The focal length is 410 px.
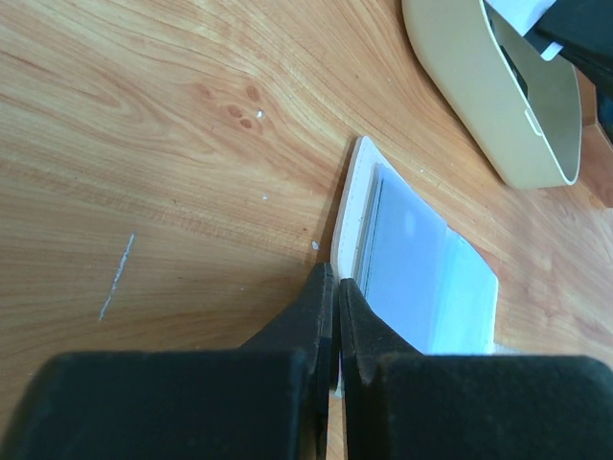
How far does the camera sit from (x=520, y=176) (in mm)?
266

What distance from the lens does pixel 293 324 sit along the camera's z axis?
9.8cm

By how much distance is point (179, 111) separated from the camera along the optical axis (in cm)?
12.4

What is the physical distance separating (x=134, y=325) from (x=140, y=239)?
2.3 cm

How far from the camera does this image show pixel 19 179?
0.097 metres

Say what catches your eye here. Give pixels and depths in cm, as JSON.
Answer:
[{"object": "open card holder", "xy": [413, 264], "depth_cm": 19.3}]

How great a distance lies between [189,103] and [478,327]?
0.203 metres

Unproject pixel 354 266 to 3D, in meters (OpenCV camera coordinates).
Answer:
(0.020, 0.015, 0.165)

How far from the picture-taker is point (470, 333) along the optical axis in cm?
23.3

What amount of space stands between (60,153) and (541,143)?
0.234 meters

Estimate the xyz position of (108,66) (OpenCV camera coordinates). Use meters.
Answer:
(-0.051, -0.042, 0.111)

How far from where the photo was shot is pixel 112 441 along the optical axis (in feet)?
0.102

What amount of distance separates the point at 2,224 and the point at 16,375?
0.033 m

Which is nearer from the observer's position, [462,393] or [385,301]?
[462,393]

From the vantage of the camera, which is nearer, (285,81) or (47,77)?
(47,77)

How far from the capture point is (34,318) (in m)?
0.097

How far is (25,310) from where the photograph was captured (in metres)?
0.096

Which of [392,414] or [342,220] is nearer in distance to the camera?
[392,414]
